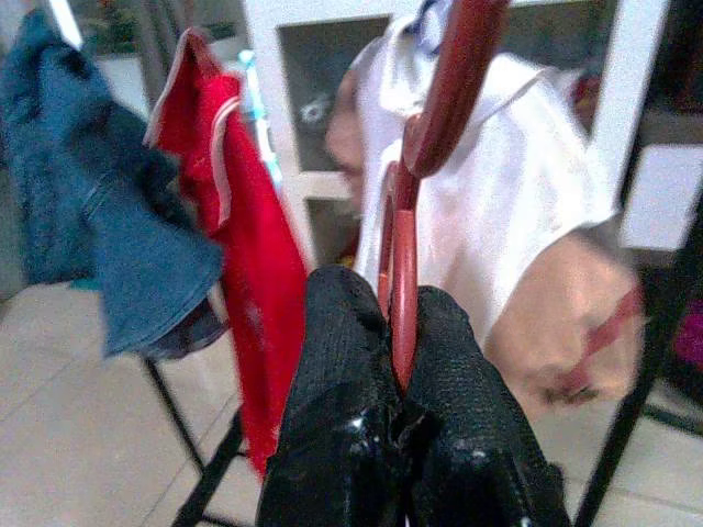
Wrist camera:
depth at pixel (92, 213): 14.3 in.
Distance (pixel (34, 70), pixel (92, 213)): 6.9 in.
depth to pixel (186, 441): 30.1 in.
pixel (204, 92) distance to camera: 14.0 in.
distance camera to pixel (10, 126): 17.0 in.
